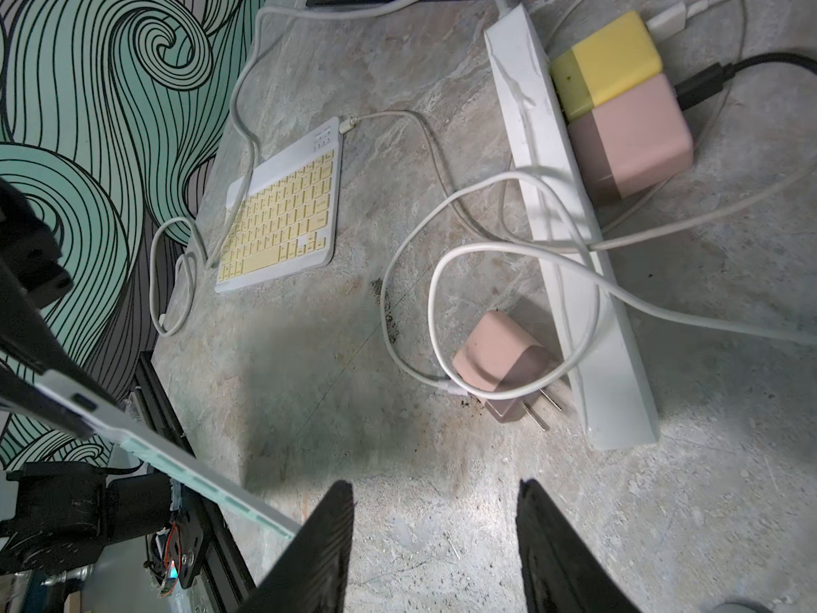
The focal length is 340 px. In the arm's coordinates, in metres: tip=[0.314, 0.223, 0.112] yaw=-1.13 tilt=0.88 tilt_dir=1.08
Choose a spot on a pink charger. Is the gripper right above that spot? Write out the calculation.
Pink charger: pixel (496, 361)
Going straight down, the gripper lands at: (553, 443)
Error right in the picture ≈ -0.018 m
Error up in the picture ≈ 0.039 m
Picture right, in the arm's axes = (cos(yaw), sin(yaw)) = (cos(-1.13), sin(-1.13)) = (0.427, -0.904)
Picture up, in the arm's axes = (-sin(yaw), cos(yaw)) = (0.904, 0.427)
Move = error right * picture right + error up * picture up = -0.018 * (0.427, -0.904) + 0.039 * (0.904, 0.427) = (0.028, 0.033) m
Goal = tip + move = (0.314, 0.223) + (0.028, 0.033) = (0.342, 0.256) m
Distance to move = sqrt(0.028^2 + 0.033^2) = 0.043 m
Lined up (within 0.02 m)? 0.043 >= 0.02, so no
